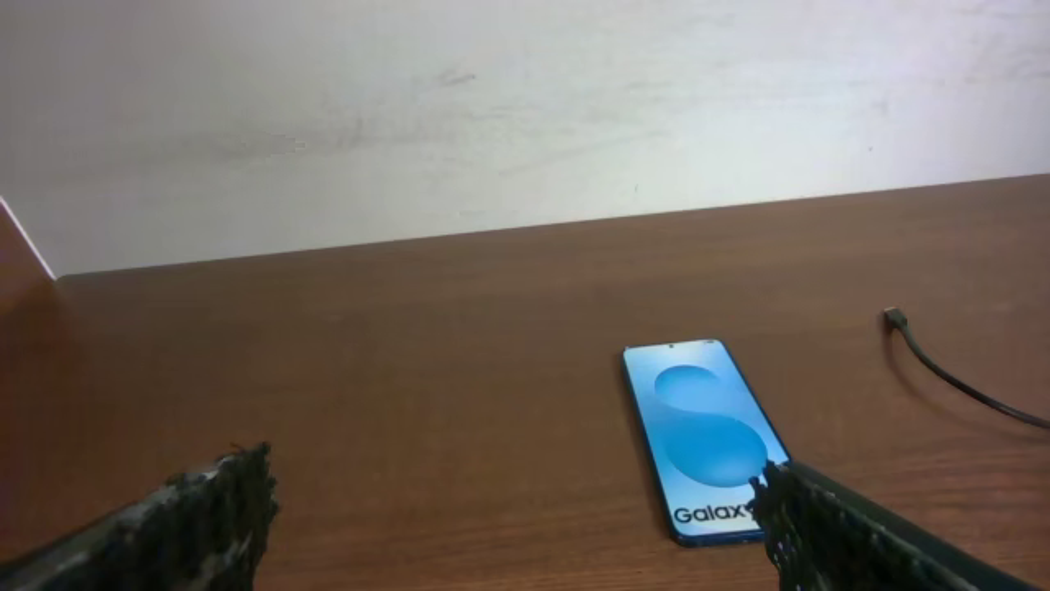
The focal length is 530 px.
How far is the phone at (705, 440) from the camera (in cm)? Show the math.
Actual size ≈ 7.7 cm
Edges: (650, 456), (770, 422)
Size in the image = sqrt((770 - 650)^2 + (456 - 422)^2) = 125 px
Depth = focal length * actual size / size in the image = 530 * 7.7 / 125 = 32.6 cm
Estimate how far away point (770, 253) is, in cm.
51.6
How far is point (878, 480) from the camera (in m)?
0.285
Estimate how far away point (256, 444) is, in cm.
36.1
